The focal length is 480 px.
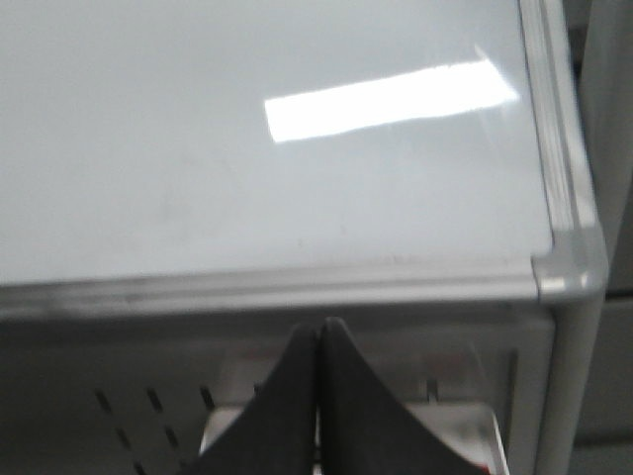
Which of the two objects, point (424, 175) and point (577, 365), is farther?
point (577, 365)

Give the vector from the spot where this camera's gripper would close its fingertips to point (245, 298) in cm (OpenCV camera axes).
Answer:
(-3.7, 0.3, 12.0)

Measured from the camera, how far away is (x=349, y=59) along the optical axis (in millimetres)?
265

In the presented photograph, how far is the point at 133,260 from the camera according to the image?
250mm

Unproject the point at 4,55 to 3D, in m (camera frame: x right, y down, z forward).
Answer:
(-0.186, -0.101, 0.287)

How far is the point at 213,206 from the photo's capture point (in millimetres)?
253

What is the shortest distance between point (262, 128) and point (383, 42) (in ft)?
0.265

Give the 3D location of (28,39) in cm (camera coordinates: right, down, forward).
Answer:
(-17.2, -11.1, 28.7)

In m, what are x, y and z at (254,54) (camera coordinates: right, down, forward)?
(-0.037, -0.097, 0.272)

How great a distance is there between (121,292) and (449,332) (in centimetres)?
18.4

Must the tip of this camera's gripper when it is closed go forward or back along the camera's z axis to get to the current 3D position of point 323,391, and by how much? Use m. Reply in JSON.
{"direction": "back", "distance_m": 0.028}

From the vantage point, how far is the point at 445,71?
10.06 inches

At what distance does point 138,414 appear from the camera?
14.49 inches

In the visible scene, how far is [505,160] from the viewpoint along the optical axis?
23.9cm

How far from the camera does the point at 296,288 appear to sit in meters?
0.236

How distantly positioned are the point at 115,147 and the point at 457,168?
7.21 inches

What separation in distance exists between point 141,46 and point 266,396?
0.840ft

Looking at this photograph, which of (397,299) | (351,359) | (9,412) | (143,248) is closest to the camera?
(351,359)

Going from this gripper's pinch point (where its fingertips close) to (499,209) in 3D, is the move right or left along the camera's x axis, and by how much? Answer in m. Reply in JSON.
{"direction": "right", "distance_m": 0.085}

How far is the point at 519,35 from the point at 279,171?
144 millimetres

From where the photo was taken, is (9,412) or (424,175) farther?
(9,412)

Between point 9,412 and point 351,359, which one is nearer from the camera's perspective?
point 351,359

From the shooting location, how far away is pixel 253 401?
80 millimetres

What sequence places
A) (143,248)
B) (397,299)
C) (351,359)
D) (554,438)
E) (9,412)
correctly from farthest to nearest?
(9,412) → (554,438) → (143,248) → (397,299) → (351,359)

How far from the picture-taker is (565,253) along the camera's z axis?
0.730 ft

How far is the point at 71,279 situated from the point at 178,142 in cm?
9.0

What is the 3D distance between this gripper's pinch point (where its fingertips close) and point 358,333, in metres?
0.174
